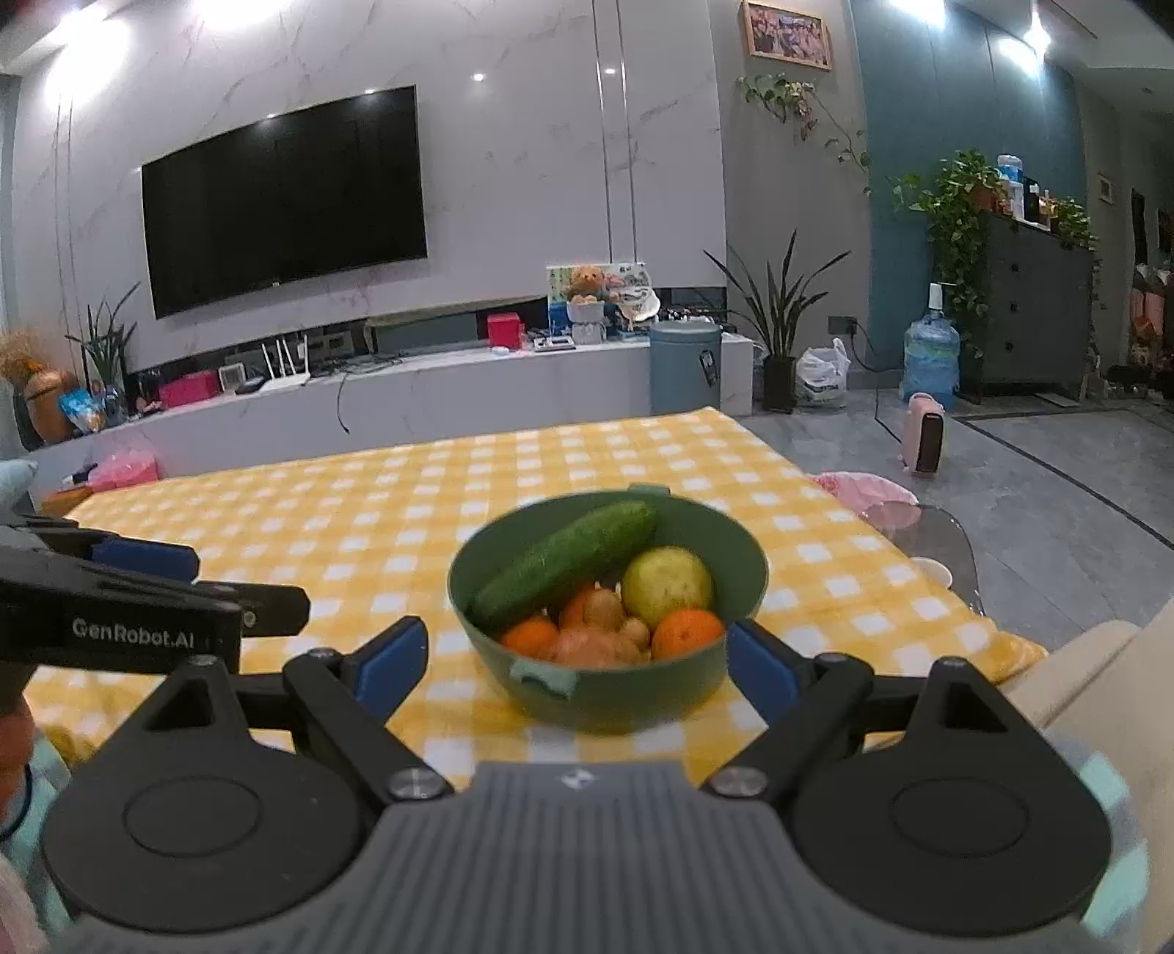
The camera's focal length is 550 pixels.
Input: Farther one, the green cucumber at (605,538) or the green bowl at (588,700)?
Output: the green cucumber
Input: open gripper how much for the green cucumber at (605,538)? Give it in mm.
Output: 39 millimeters
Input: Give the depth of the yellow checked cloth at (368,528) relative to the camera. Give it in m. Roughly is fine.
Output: 0.57 meters
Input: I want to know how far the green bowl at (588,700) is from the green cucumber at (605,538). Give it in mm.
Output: 132 millimeters
